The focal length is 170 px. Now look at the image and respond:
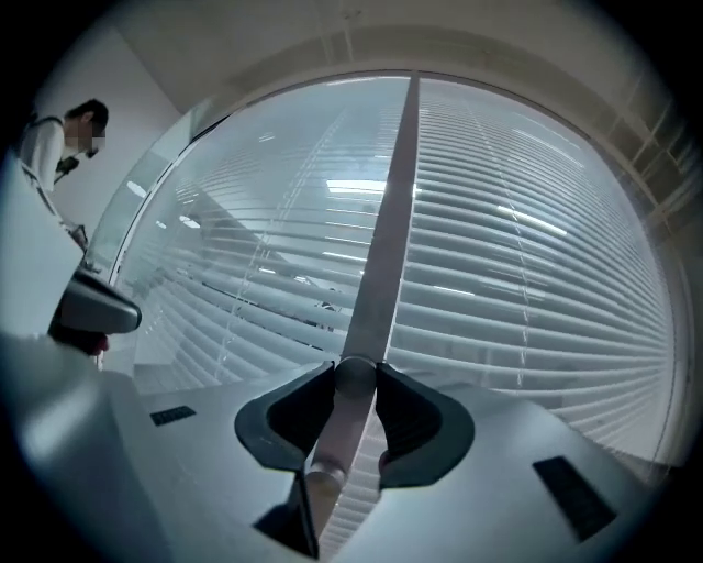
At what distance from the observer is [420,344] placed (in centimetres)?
12.6

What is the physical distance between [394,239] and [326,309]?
0.092 m

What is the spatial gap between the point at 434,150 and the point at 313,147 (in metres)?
0.220

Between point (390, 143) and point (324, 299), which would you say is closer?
point (324, 299)

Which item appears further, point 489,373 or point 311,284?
point 311,284

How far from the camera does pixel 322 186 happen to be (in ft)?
0.726

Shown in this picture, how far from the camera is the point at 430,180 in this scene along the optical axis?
0.183 meters

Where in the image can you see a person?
(49, 144)

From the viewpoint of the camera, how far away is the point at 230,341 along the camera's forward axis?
167 millimetres

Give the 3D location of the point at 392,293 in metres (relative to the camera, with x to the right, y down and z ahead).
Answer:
(0.032, 0.011, 0.130)

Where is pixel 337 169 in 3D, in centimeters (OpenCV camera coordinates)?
(-2.3, -17.0, 22.9)

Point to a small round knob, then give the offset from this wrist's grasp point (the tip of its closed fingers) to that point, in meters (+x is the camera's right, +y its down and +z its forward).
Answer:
(355,385), offset (0.009, 0.024, 0.003)

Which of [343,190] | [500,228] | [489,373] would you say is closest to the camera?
[489,373]

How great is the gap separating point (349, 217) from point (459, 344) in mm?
175

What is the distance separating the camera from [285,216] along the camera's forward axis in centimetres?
21.6

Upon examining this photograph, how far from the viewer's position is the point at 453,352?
0.391 feet

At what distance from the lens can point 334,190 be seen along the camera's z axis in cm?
21.3

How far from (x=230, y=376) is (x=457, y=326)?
0.801ft

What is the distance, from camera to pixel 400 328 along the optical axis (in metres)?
0.131
